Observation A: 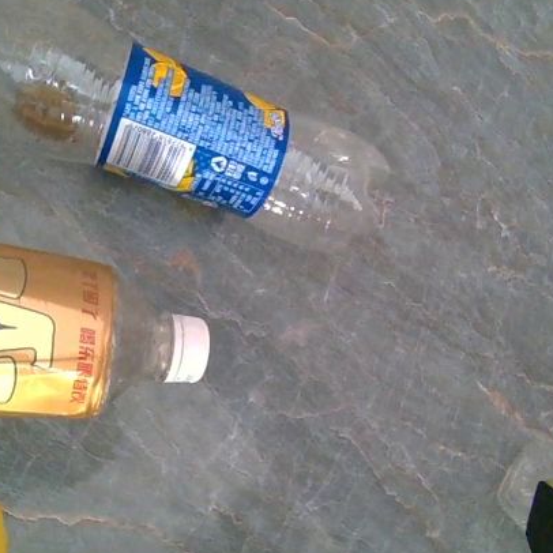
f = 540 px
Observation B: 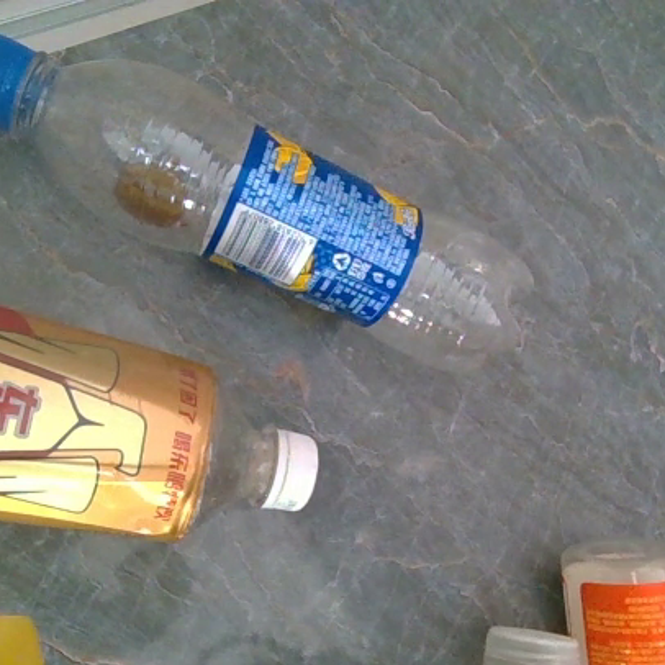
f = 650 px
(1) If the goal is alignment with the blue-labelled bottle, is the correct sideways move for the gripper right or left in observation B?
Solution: Left
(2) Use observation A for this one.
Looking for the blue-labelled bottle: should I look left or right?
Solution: Left
